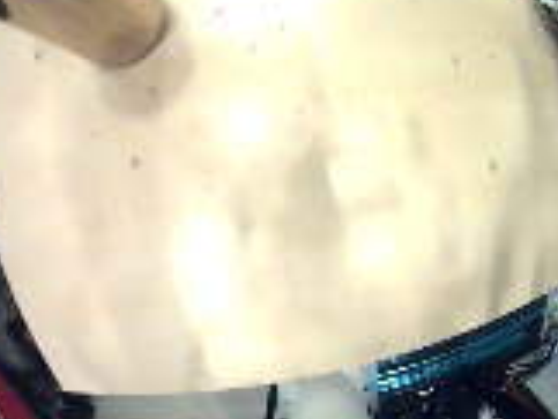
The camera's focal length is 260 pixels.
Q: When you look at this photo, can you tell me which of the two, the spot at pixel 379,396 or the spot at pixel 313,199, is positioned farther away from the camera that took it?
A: spot at pixel 379,396
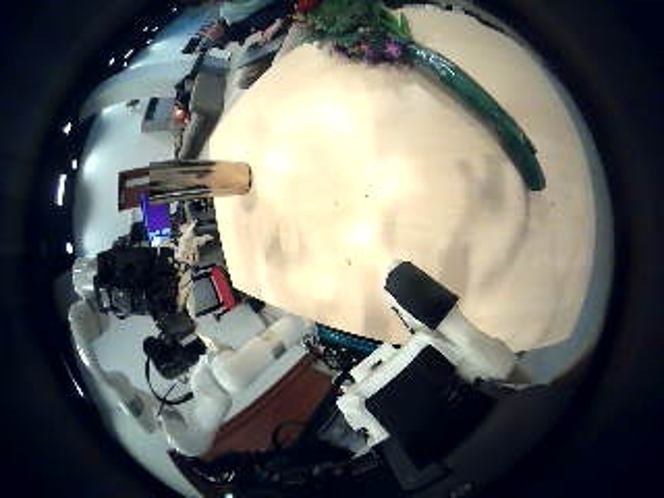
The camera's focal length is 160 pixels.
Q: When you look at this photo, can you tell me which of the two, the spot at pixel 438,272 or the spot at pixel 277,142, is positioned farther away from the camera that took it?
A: spot at pixel 277,142
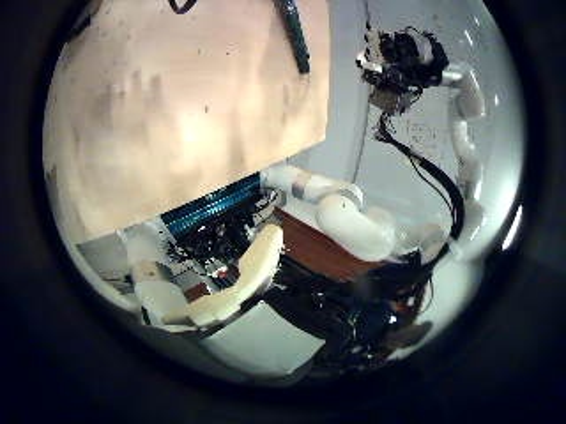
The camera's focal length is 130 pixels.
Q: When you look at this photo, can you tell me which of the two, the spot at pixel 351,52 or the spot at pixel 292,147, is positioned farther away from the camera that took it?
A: spot at pixel 351,52
